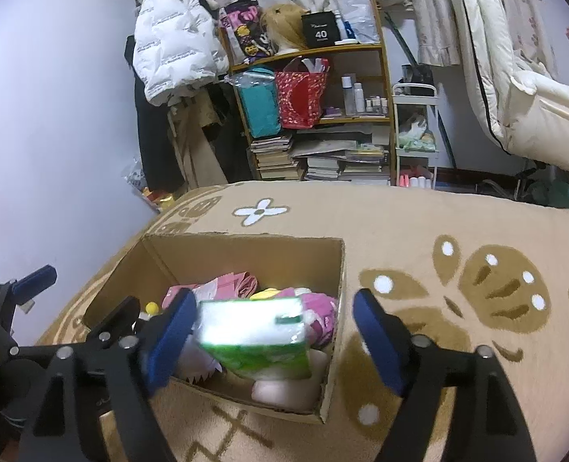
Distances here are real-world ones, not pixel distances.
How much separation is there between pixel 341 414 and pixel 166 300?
0.253 m

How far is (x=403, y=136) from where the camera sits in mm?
915

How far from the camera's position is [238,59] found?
0.904 m

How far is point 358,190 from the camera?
1.614 feet

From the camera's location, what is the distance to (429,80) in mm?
708

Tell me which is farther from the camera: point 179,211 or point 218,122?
point 218,122

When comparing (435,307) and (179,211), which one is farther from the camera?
(179,211)

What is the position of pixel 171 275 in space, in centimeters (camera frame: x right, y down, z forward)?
(-16.1, 6.5, 32.2)

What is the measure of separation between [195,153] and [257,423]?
3.861ft

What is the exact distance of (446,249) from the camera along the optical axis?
30.8cm

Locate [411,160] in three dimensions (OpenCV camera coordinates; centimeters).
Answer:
(64.0, -35.0, 108.5)

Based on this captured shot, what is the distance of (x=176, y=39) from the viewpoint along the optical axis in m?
0.653

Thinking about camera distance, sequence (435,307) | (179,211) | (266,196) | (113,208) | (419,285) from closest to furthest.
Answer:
(435,307) → (419,285) → (266,196) → (179,211) → (113,208)

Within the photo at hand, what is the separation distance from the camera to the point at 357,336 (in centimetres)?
24.8

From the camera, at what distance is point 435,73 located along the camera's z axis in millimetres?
869

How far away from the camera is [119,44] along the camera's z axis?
0.822m

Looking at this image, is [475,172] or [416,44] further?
[475,172]

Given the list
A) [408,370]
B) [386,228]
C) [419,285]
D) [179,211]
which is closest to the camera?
[408,370]

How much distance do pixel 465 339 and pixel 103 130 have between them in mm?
1459

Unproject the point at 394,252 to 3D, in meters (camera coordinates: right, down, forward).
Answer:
(0.160, 0.031, 0.330)

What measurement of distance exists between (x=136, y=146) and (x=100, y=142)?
0.222 m

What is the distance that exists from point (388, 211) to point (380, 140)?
78.0 cm

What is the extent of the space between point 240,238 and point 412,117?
3.574 ft
